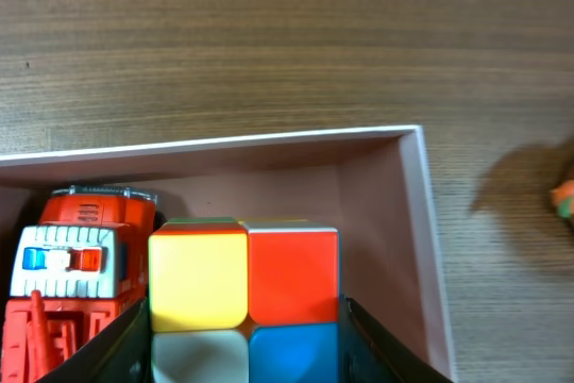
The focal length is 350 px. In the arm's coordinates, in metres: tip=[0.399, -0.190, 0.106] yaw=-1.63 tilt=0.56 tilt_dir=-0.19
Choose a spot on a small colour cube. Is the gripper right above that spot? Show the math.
Small colour cube: pixel (198, 356)
Going straight down, the gripper lands at: (245, 314)
Offset right in the image ~ -0.013 m
Offset up in the image ~ -0.007 m
Image right, in the arm's axes = (cos(yaw), sin(yaw)) = (cos(-1.63), sin(-1.63)) = (-0.059, -0.998)
Image up, in the arm's axes = (-sin(yaw), cos(yaw)) = (0.998, -0.059)
Move = offset right * image right + offset up * image up = -0.013 * (-0.059, -0.998) + (-0.007) * (0.998, -0.059) = (-0.006, 0.013) m
New position = tip + move = (0.399, -0.190) + (-0.006, 0.013) = (0.393, -0.177) m
Length of the move = sqrt((-0.006)**2 + 0.013**2) = 0.014 m
Lined up (within 0.02 m)? 0.014 < 0.02, so yes
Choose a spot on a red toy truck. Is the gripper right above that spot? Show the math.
Red toy truck: pixel (80, 267)
Going straight down, the gripper lands at: (245, 314)
Offset right in the image ~ -0.062 m
Offset up in the image ~ 0.007 m
Image right, in the arm's axes = (cos(yaw), sin(yaw)) = (cos(-1.63), sin(-1.63)) = (-0.059, -0.998)
Image up, in the arm's axes = (-sin(yaw), cos(yaw)) = (0.998, -0.059)
Move = offset right * image right + offset up * image up = -0.062 * (-0.059, -0.998) + 0.007 * (0.998, -0.059) = (0.011, 0.061) m
New position = tip + move = (0.399, -0.190) + (0.011, 0.061) = (0.410, -0.129) m
Length of the move = sqrt(0.011**2 + 0.061**2) = 0.062 m
Lined up (within 0.02 m)? 0.062 >= 0.02, so no
